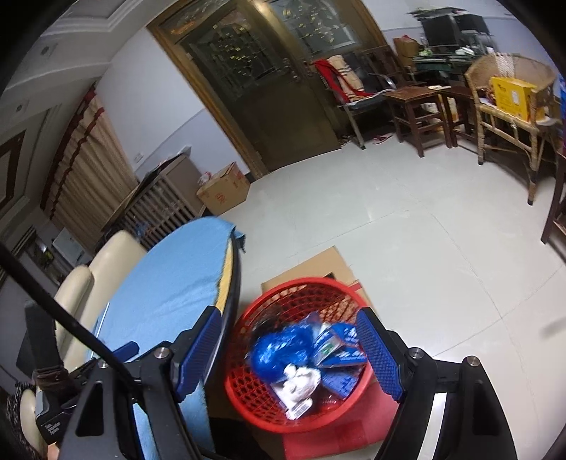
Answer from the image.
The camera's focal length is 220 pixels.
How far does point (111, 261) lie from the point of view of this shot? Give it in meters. The camera is 0.865 meters from point (111, 261).
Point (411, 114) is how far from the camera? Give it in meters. Its depth is about 1.134 meters.
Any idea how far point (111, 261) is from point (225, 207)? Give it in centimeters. They're about 160.5 centimeters apart.
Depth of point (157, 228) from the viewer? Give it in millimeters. 2265 millimeters.
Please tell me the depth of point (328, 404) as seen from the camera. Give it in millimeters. About 287 millimeters from the camera.
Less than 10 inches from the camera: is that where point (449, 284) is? Nope.
